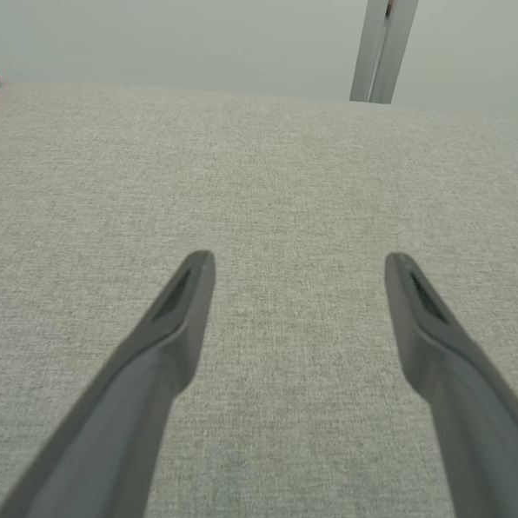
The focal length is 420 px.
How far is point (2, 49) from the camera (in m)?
0.652
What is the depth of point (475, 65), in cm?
70.9
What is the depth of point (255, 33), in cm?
66.1
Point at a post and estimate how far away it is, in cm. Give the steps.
Position in the image: (388, 22)
Endpoints: (365, 15), (411, 26)
Span in the image = √((411 − 365)² + (26 − 15)²) = 47 px
Physical span ≈ 7.6 cm
Distance from the camera = focal length × physical span / span in the image = 420 × 7.6 / 47 = 67.9 cm
